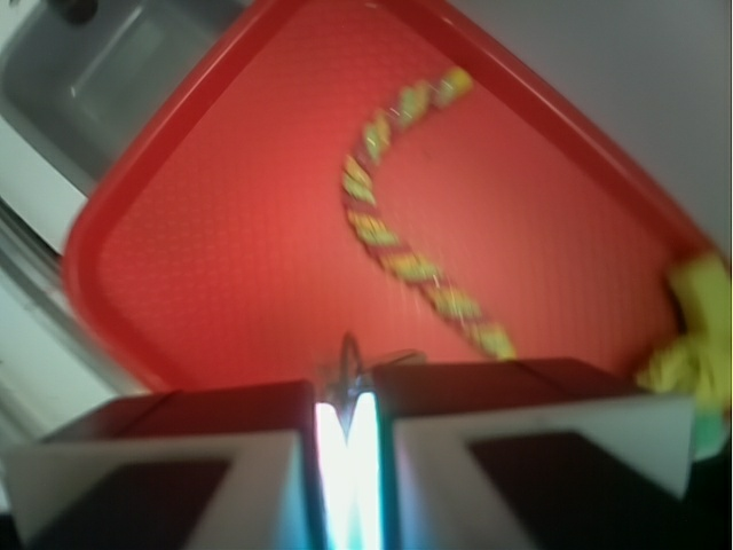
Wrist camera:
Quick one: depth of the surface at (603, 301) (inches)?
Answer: 8.9 inches.
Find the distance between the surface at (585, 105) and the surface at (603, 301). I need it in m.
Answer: 0.123 metres.
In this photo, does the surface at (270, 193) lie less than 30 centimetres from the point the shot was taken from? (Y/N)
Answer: Y.
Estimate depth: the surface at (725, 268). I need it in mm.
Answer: 201 millimetres.
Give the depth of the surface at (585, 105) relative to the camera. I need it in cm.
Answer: 22.5 centimetres.
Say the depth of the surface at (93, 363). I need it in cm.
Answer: 23.4 centimetres.
